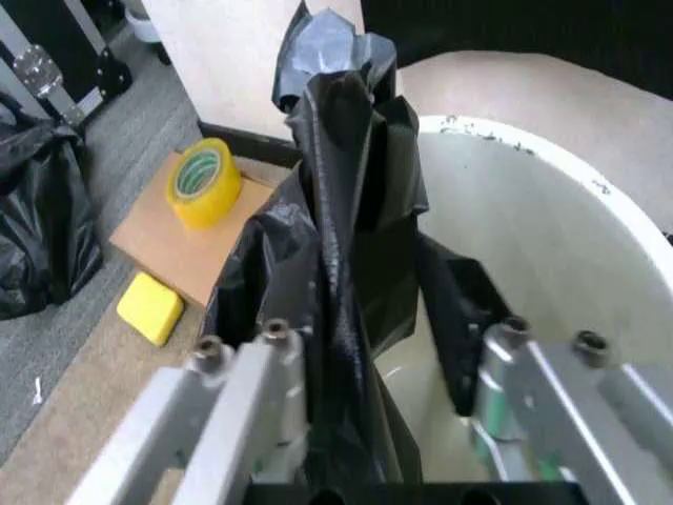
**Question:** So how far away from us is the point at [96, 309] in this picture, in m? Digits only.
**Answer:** 0.683

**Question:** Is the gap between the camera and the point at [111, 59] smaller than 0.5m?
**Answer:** Nope

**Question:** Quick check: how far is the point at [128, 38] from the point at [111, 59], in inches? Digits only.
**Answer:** 11.0

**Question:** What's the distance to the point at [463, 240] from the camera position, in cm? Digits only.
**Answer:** 26.4

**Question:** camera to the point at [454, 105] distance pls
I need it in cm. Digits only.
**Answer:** 38.9

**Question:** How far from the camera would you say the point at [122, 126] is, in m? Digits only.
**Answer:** 0.963

